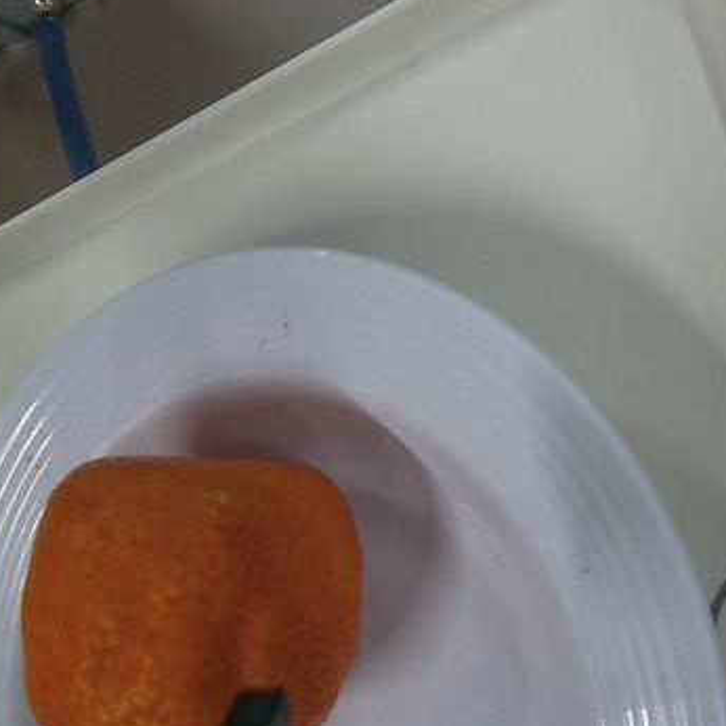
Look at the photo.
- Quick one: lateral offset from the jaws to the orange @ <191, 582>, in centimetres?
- Best guess: 7.4cm left.
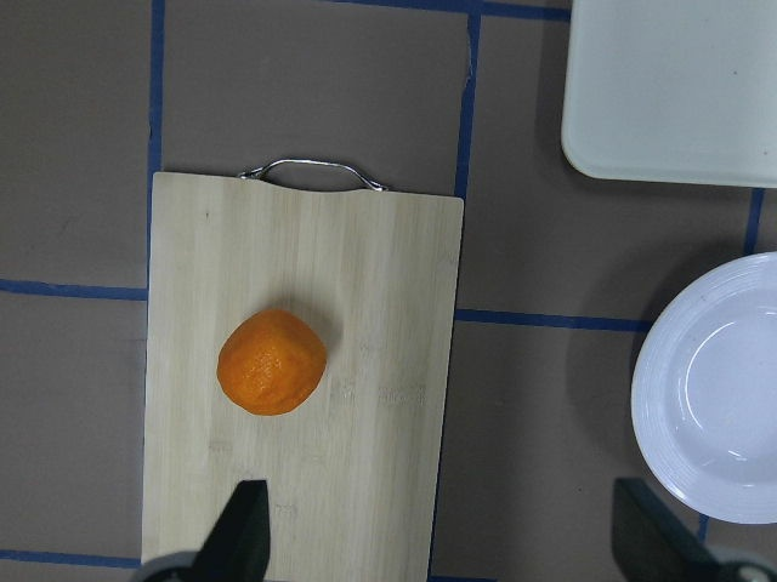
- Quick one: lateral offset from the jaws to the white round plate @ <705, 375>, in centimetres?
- Best guess: 24.7cm right.
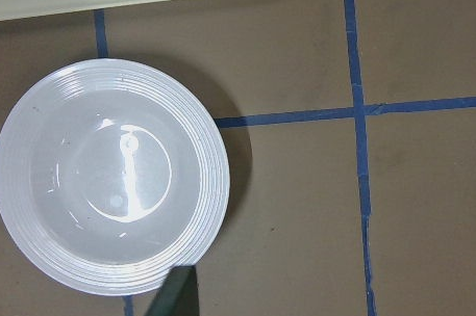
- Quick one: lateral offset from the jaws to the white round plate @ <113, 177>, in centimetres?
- Best guess: 20.5cm left.
